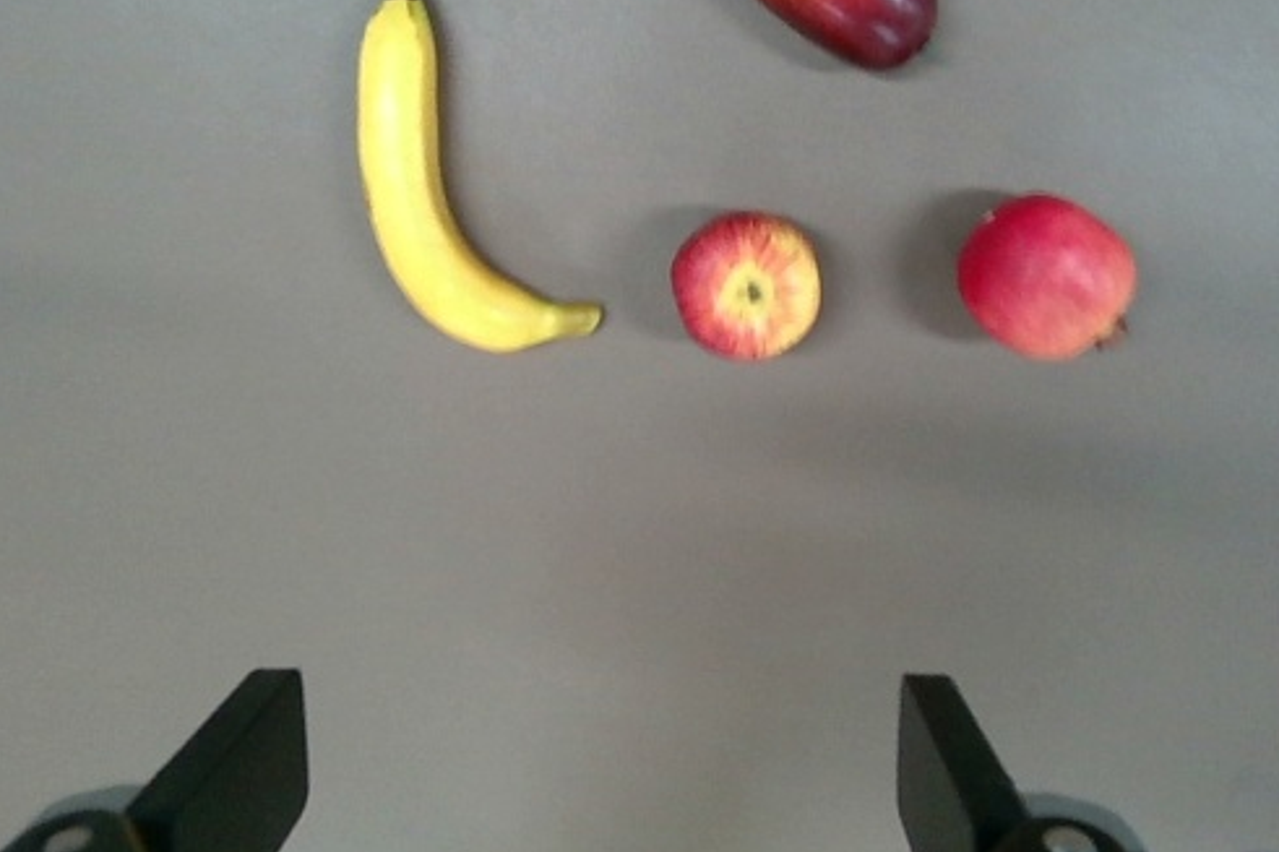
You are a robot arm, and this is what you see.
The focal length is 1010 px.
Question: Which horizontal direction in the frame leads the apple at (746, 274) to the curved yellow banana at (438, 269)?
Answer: left

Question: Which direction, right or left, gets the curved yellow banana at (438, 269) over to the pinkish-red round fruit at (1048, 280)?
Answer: right

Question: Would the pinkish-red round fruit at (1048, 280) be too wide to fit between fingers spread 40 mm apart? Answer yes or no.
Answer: yes

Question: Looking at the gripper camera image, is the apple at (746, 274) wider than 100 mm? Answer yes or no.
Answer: no

